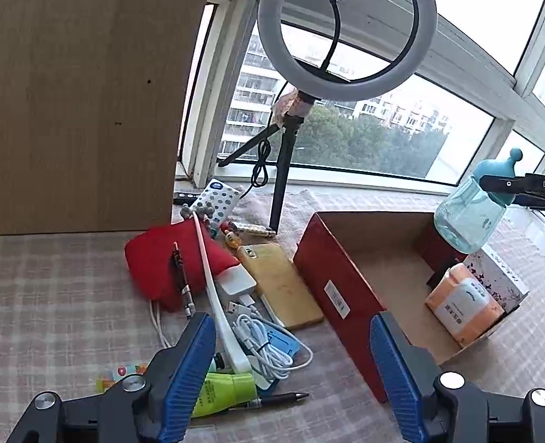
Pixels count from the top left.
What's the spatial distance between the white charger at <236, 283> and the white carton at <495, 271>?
392 mm.
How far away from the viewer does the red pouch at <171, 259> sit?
348 mm.
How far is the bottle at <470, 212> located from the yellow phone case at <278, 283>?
257 mm.
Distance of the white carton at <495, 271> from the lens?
416 mm.
